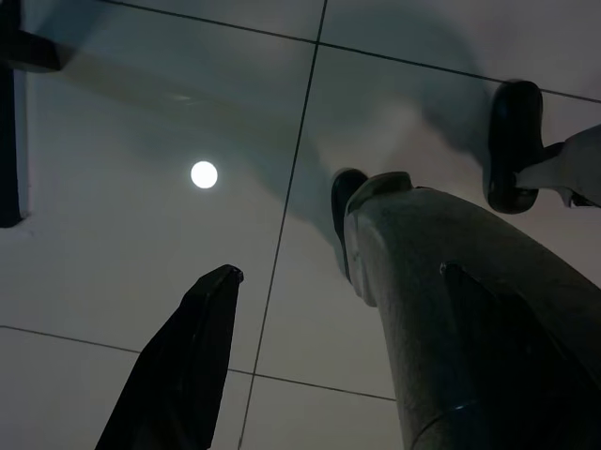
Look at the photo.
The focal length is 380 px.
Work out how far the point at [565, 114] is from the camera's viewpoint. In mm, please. 572 millimetres
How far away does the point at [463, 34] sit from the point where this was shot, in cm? 53.7 centimetres
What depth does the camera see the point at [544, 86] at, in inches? 22.0 inches
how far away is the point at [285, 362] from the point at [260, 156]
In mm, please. 364 millimetres
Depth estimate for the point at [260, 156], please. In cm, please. 57.9 centimetres
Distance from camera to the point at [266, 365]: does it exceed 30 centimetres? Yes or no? yes
